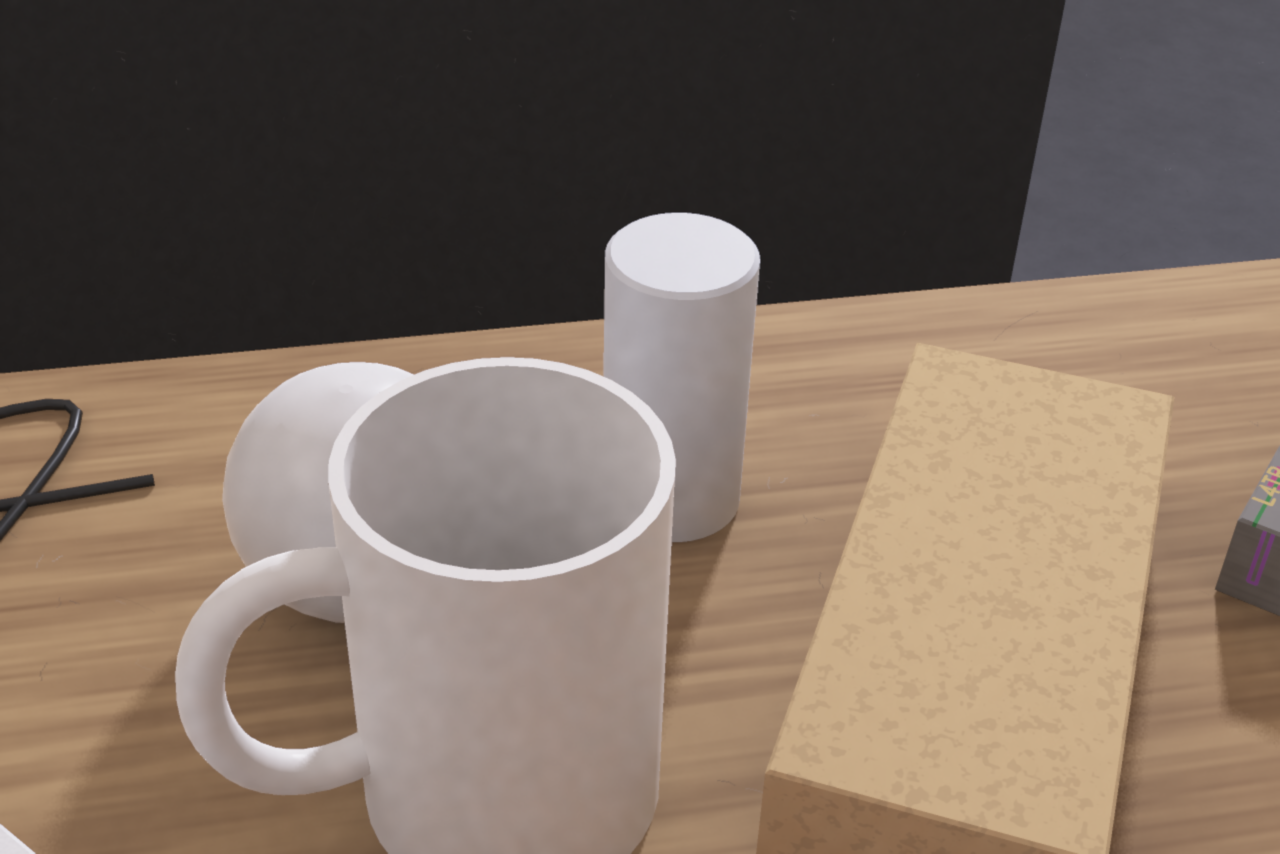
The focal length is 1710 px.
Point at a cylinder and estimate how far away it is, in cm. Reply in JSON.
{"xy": [687, 350], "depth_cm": 43.1}
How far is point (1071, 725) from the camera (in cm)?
37.9
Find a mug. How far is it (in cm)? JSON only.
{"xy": [477, 655], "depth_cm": 33.1}
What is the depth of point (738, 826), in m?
0.399
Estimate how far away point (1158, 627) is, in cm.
45.4
